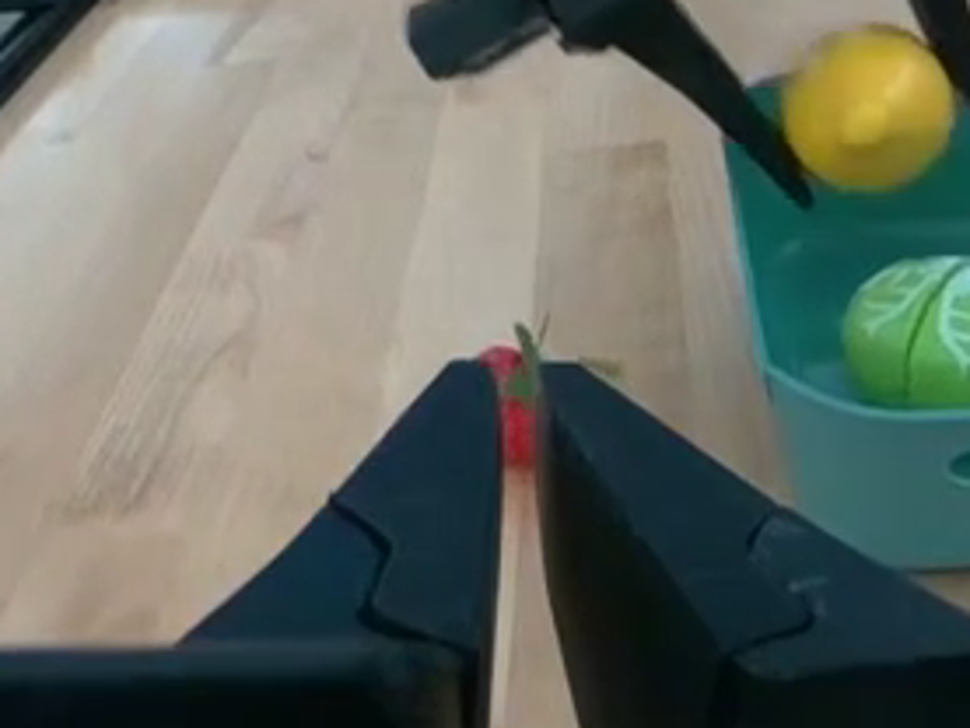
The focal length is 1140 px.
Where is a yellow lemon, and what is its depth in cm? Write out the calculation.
Position in the image: (866, 110)
Endpoints: (806, 172), (927, 51)
Size in the image = √((927 - 806)² + (172 - 51)²) = 171 px
Physical size ≈ 4.0 cm
Depth = focal length · physical size / size in the image = 1140 · 4.0 / 171 = 26.7 cm
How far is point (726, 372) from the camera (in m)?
0.324
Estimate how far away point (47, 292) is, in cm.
43.7
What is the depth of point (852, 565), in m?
0.067
